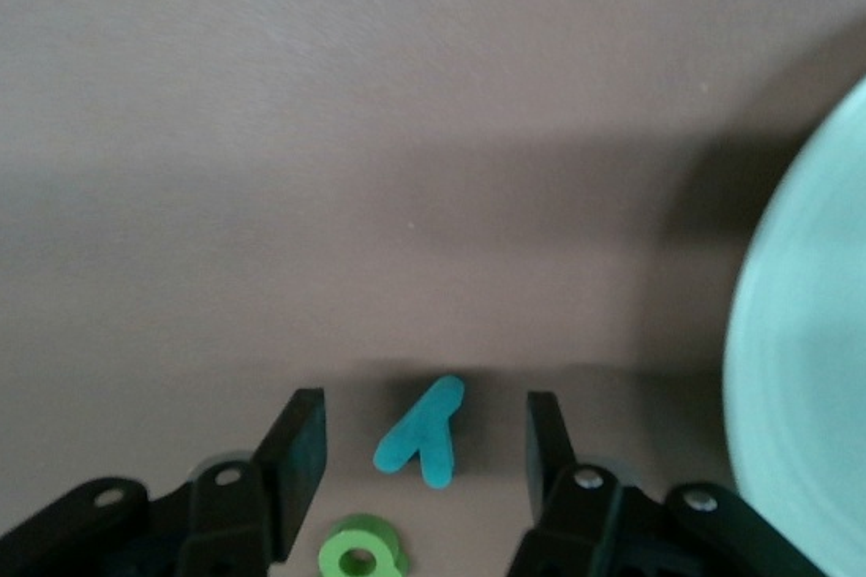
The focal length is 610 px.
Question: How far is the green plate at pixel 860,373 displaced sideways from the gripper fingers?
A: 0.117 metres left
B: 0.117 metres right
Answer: B: 0.117 metres right

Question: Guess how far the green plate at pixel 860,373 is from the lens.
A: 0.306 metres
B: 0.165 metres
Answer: B: 0.165 metres

